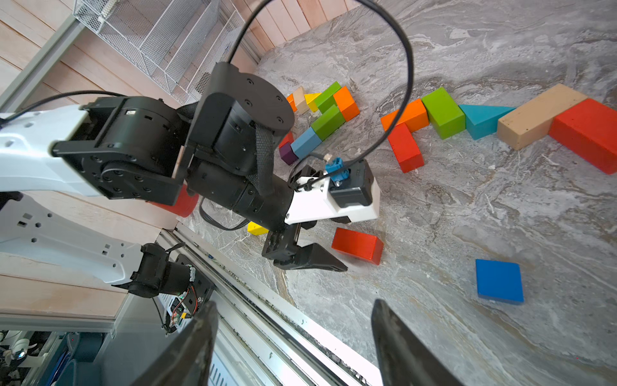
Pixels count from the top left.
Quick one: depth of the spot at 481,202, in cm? Approx. 25.0 centimetres
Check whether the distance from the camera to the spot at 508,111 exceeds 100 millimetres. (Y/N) Y
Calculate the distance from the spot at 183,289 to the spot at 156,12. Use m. Approx. 0.700 metres
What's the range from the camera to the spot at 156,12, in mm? Approx. 607 millimetres
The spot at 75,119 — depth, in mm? Approx. 175 millimetres
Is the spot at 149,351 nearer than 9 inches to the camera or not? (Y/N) N
